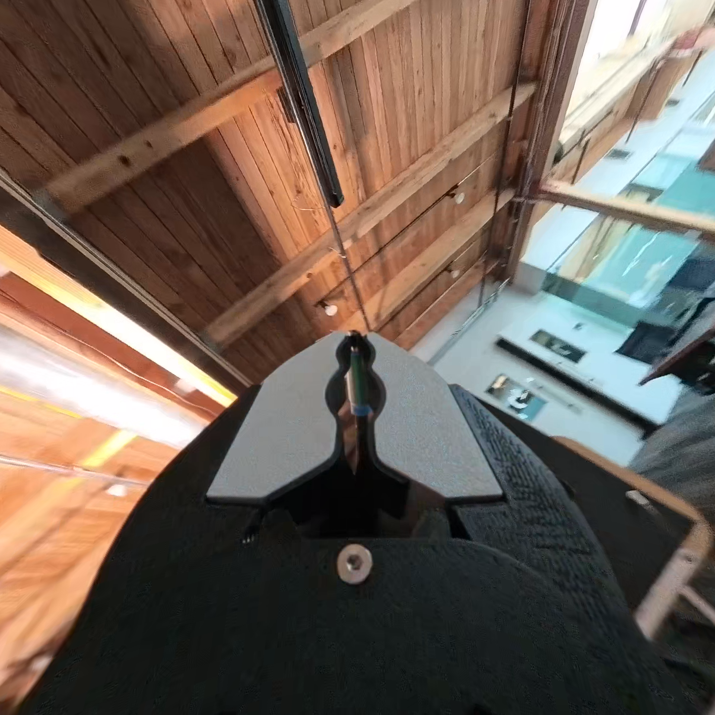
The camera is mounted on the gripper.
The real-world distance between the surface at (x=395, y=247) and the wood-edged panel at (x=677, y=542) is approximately 368 centimeters.
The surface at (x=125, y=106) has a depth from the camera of 158 centimeters.
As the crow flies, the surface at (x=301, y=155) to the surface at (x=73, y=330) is 202 centimeters.
